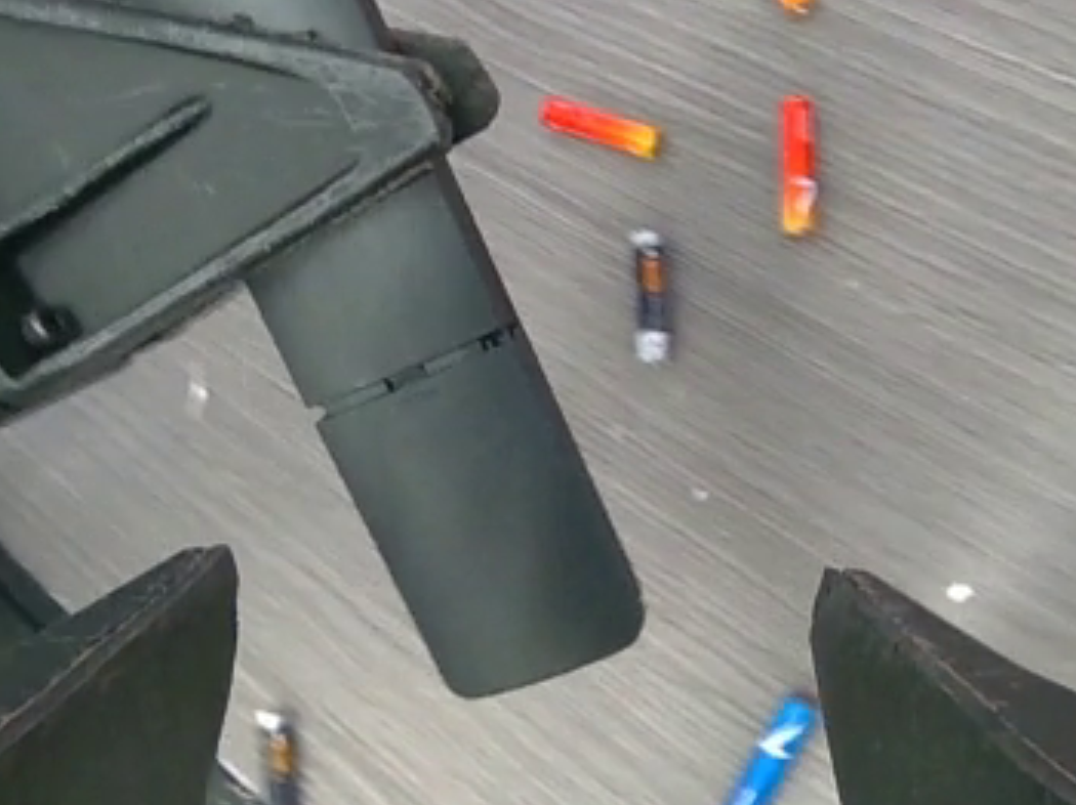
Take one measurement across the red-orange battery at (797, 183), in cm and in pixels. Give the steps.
Physical size ≈ 4.3 cm
Edge pixels: (797, 96), (797, 235)
Size in pixels = 235 − 96 = 139 px
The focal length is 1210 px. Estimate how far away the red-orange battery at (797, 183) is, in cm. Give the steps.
Distance = focal length × physical size ÷ size in pixels = 1210 × 4.3 ÷ 139 = 37.4 cm
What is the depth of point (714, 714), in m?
0.36
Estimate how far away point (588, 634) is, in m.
0.20
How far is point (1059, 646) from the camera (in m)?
0.32
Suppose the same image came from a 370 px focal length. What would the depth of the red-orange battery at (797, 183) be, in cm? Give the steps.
Distance = focal length × physical size ÷ size in pixels = 370 × 4.3 ÷ 139 = 11.4 cm
